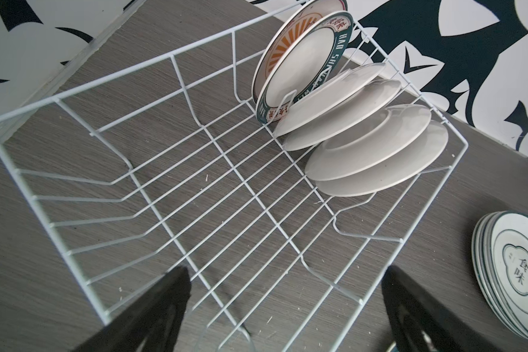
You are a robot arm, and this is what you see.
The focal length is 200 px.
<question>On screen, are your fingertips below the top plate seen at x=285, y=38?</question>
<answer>Yes.</answer>
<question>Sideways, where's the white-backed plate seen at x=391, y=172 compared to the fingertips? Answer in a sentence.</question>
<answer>With respect to the gripper tips, the lateral displacement of the white-backed plate seen at x=391, y=172 is 120 mm to the right.</answer>
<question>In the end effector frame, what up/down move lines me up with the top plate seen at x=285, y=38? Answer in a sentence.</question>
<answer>In the wrist view, the vertical jog that puts the tool tip in line with the top plate seen at x=285, y=38 is 106 mm up.</answer>
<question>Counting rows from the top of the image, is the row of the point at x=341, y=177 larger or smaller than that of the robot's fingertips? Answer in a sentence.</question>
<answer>The row number is smaller for the point at x=341, y=177.</answer>
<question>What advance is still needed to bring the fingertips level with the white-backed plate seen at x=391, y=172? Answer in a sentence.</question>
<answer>In the pointing direction, the distance still to close between the jaws and the white-backed plate seen at x=391, y=172 is 131 mm.</answer>
